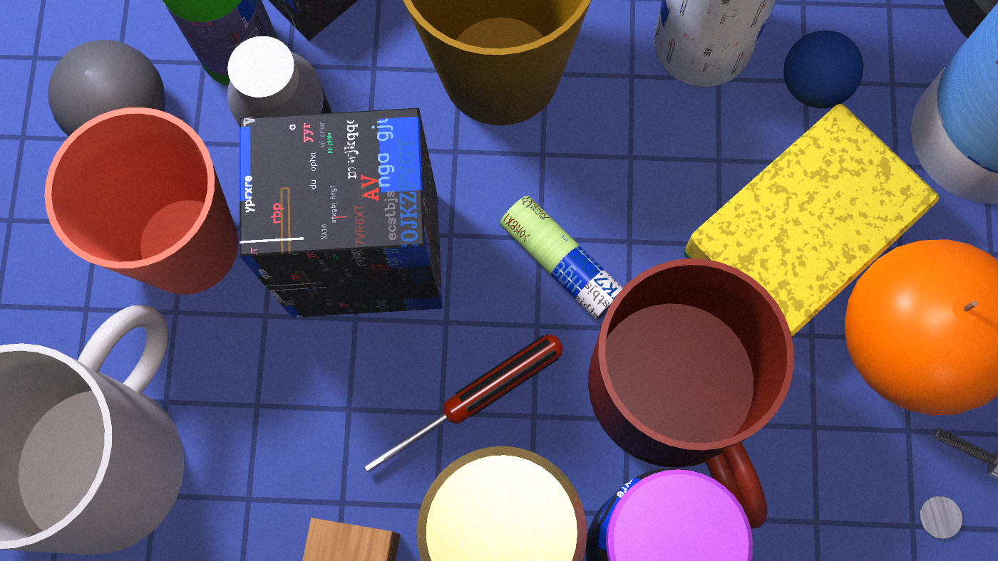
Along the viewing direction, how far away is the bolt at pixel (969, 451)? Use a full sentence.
The camera sees the bolt at pixel (969, 451) at a depth of 56.6 cm.
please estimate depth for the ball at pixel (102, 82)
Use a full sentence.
Looking through the camera, the ball at pixel (102, 82) is about 57.1 cm away.
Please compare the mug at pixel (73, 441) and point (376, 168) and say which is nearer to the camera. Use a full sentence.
Of the two, the mug at pixel (73, 441) and point (376, 168), the one nearest the camera is point (376, 168).
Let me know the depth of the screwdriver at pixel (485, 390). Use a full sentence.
The camera's distance to the screwdriver at pixel (485, 390) comes out to 57.3 cm.
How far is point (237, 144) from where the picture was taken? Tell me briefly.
Looking through the camera, point (237, 144) is about 62.1 cm away.
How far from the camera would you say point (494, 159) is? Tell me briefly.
The camera depth at point (494, 159) is 61.7 cm.
